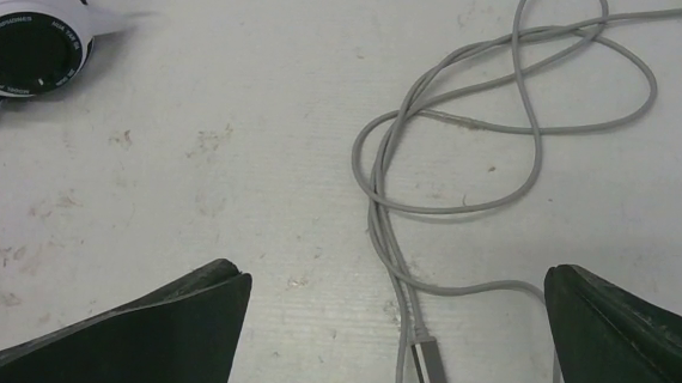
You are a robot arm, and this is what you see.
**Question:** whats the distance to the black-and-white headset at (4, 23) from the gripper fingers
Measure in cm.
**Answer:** 34.2 centimeters

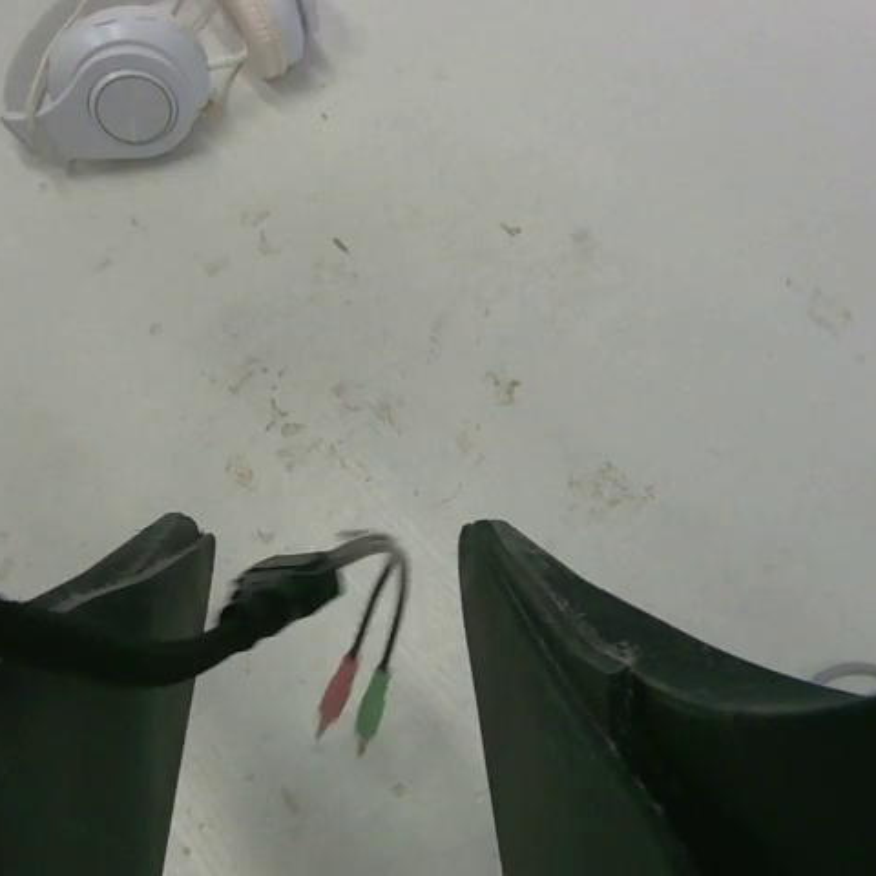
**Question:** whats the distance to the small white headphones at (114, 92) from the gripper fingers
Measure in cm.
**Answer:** 36.9 centimeters

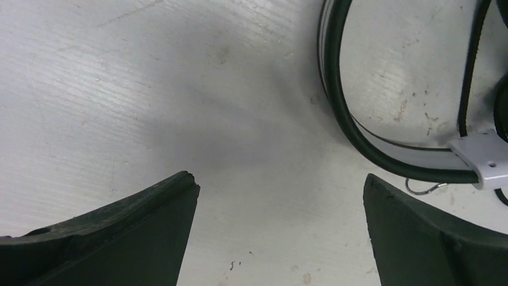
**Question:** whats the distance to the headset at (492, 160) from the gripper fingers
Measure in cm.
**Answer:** 12.4 centimeters

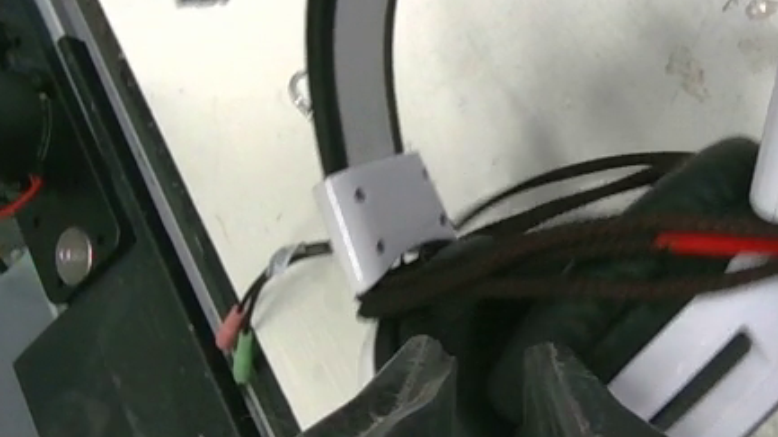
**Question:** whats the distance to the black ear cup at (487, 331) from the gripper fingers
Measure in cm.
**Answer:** 4.9 centimeters

